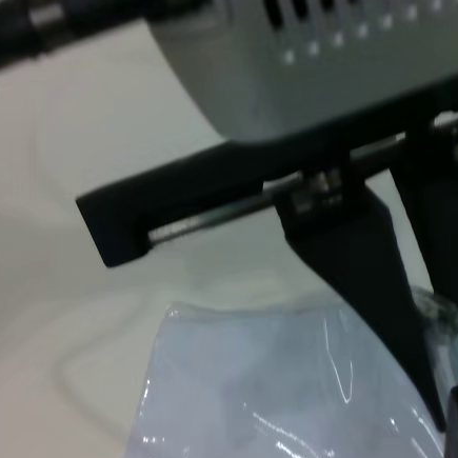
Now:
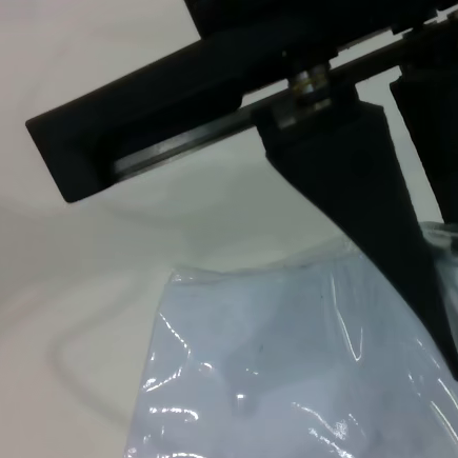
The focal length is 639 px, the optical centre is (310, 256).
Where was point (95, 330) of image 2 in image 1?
[97, 350]
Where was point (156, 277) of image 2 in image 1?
[158, 301]
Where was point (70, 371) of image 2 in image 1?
[71, 389]
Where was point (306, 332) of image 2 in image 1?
[301, 363]
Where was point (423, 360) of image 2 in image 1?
[411, 396]
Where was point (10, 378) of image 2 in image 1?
[13, 394]
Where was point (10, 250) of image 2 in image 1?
[16, 267]
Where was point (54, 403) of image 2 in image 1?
[55, 421]
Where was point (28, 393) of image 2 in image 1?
[31, 409]
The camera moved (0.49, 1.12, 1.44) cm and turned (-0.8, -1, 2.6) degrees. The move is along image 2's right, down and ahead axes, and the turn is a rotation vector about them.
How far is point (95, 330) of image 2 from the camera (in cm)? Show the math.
Same point in image 1: (97, 350)
Lens distortion: small
With the camera's turn undone = (97, 350) rotated by (0.8, 1, -2.6) degrees = (114, 350)
Disparity in y = 350 − 330 = 20 px
Pixels from centre = 350 − 256 = 94 px
Depth = (focal length × move down − pixels from centre × move ahead) ÷ disparity = (639 × 1.12 − 94 × 1.44) ÷ 20 = (715.68 − 135.36) ÷ 20 = 580.32 ÷ 20 = 29.0 cm
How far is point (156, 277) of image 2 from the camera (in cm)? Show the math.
Same point in image 1: (158, 301)
Lens distortion: small
With the camera's turn undone = (158, 301) rotated by (0.8, 1, -2.6) degrees = (172, 298)
Disparity in y = 298 − 277 = 21 px
Pixels from centre = 298 − 256 = 42 px
Depth = (focal length × move down − pixels from centre × move ahead) ÷ disparity = (639 × 1.12 − 42 × 1.44) ÷ 21 = (715.68 − 60.48) ÷ 21 = 655.2 ÷ 21 = 31.2 cm
